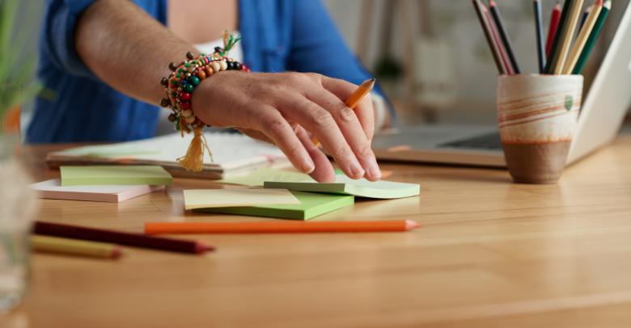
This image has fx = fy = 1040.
the ceramic pencil cup at (537, 124) physical width (mm) = 87
the beaded bracelet at (184, 94) aperture needed (mm) = 70
approx. length of the beaded bracelet at (184, 94) (mm) = 112
the wooden pencil at (276, 227) distance from viewpoint (mm) = 654
object width the wooden pencil at (276, 227) (mm) = 6
